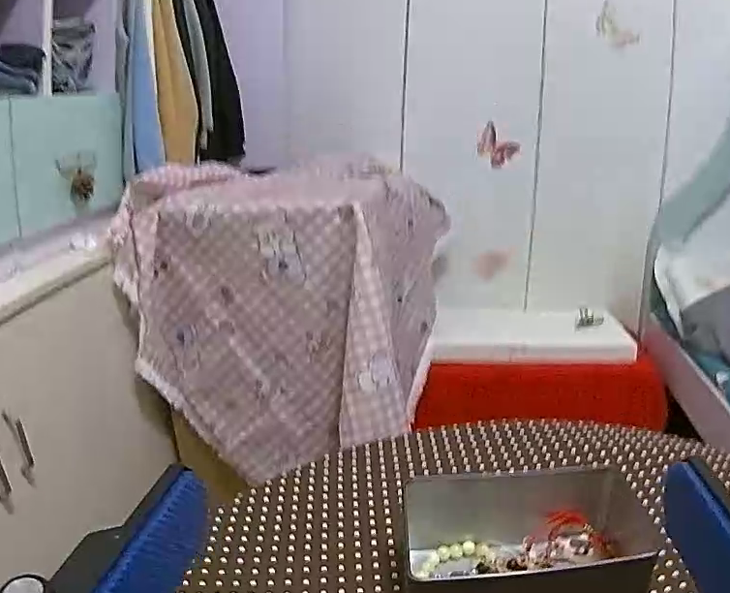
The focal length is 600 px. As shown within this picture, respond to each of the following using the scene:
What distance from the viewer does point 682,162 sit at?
1576 mm

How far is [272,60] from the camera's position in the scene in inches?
62.27

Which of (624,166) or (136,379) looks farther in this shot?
(624,166)

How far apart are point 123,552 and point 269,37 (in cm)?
167.2

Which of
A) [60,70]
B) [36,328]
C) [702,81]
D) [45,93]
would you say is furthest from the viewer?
[702,81]

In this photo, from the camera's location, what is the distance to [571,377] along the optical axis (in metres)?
1.452

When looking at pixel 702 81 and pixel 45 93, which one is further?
pixel 702 81

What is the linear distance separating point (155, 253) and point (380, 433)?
52.7 centimetres

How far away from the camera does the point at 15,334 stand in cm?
75.8

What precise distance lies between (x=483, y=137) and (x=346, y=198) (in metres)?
0.740

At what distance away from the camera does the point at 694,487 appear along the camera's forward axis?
9.6 cm

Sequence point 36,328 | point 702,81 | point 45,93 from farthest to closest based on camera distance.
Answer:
1. point 702,81
2. point 45,93
3. point 36,328

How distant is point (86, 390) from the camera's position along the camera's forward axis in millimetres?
939

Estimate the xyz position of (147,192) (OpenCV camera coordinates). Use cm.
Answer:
(-42.7, -20.1, 110.9)

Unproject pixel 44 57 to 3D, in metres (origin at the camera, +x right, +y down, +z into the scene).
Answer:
(-0.585, -0.420, 0.905)

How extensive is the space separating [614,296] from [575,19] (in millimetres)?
839

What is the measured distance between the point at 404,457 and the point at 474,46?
4.544 feet

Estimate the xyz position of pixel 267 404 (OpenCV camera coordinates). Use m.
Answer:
(-0.188, 0.204, 1.127)

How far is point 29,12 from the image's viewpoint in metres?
0.882

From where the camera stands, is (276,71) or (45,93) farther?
(276,71)

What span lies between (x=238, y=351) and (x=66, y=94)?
588 mm

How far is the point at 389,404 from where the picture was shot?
1.039m

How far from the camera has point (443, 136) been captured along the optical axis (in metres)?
1.660
